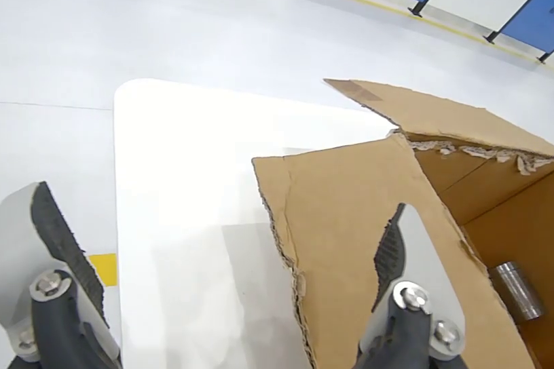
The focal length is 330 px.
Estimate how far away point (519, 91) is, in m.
3.46
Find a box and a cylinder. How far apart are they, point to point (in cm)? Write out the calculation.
Box: at (494, 193), depth ≈ 40.2 cm
Cylinder: at (521, 300), depth ≈ 37.3 cm
Offset in the image plane ≈ 13.0 cm
Depth offset = 40.2 − 37.3 = 2.9 cm
Distance = √(offset in the image plane² + depth offset²) = √(13.0² + 2.9²) = 13.3 cm
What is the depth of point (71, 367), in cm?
6.6
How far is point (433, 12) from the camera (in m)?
3.65
